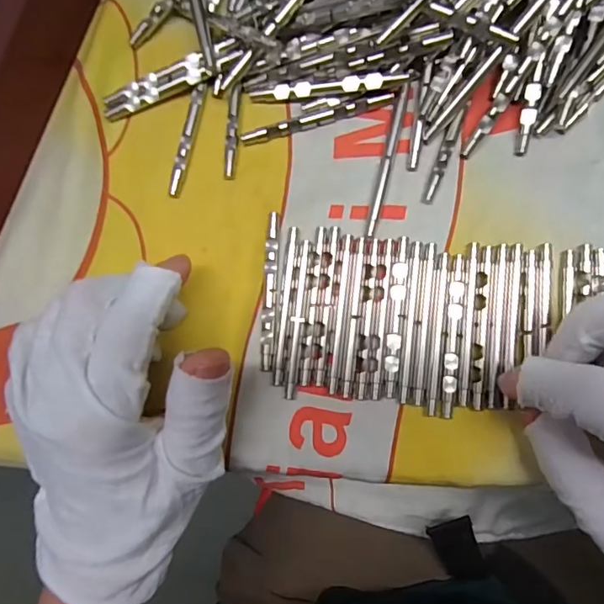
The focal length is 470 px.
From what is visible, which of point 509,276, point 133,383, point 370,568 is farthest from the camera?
point 370,568

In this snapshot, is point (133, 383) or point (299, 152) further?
point (299, 152)

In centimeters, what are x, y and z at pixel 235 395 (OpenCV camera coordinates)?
(-2.9, 4.1, 20.4)

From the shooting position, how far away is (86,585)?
0.179 m

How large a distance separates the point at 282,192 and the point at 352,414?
102 millimetres

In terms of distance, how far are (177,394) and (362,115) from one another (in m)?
0.142

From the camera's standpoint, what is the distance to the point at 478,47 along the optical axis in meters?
0.198

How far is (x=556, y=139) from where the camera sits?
0.208m

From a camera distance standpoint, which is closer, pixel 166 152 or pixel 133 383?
pixel 133 383

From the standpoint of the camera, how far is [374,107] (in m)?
0.210

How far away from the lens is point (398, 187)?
0.210 metres

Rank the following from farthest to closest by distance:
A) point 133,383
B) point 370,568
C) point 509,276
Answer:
point 370,568
point 509,276
point 133,383

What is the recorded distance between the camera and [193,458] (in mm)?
169

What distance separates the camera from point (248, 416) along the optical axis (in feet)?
0.670

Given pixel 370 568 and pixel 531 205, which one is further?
pixel 370 568

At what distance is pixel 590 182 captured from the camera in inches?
8.06

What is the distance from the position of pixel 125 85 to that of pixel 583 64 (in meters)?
0.194

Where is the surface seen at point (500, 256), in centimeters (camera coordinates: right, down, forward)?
(8.3, -1.9, 20.2)

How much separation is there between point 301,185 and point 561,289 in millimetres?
118

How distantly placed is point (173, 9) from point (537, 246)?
0.631ft

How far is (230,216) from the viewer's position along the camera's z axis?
0.210 m

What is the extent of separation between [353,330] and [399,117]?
0.094 meters

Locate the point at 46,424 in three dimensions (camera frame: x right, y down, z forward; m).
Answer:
(-0.086, 0.041, 0.155)
